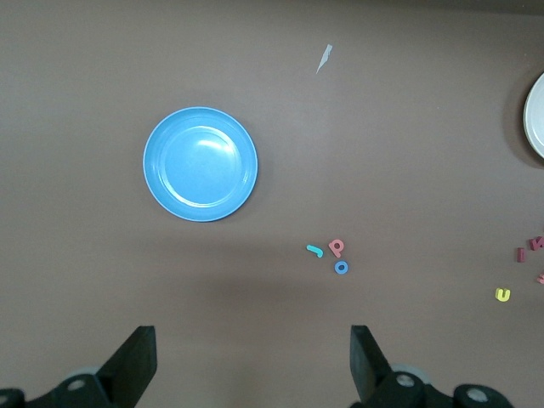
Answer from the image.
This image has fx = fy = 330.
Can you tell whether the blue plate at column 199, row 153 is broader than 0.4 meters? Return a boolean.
False

